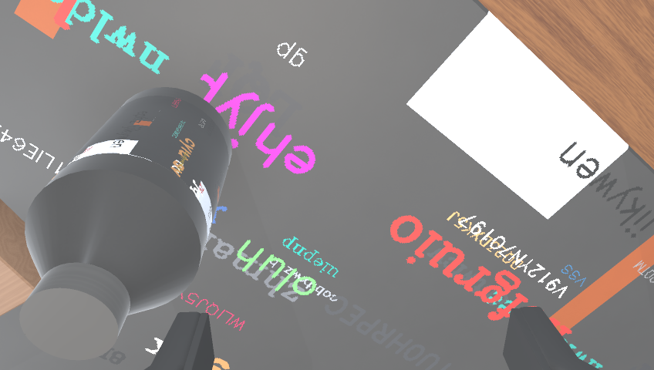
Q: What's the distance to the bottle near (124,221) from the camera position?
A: 18.1 cm
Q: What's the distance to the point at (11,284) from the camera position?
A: 29.1 cm
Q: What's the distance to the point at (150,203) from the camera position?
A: 18.8 cm
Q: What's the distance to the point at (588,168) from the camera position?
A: 31.1 cm
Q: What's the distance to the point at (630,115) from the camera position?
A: 122.4 cm
